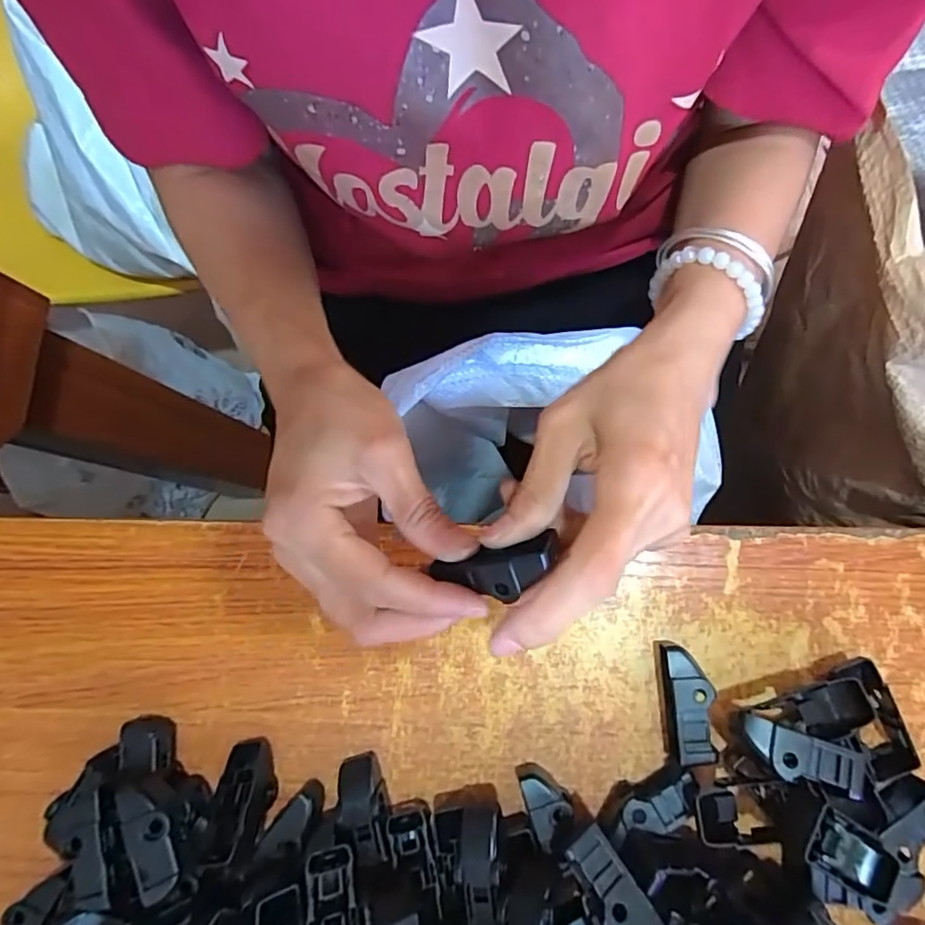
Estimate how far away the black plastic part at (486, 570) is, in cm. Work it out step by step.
Edge pixels: (426, 575), (559, 540)
Physical span ≈ 5.2 cm
Apparent span = √((559 - 426)² + (575 - 540)²) = 138 px
Focal length ≈ 570 px
Depth = focal length · physical span / apparent span = 570 · 5.2 / 138 = 21.5 cm
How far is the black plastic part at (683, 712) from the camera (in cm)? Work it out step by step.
Edge pixels: (679, 645), (691, 768)
Physical span ≈ 5.7 cm
Apparent span = √((691 - 679)² + (768 - 645)²) = 124 px
Depth = focal length · physical span / apparent span = 570 · 5.7 / 124 = 26.2 cm
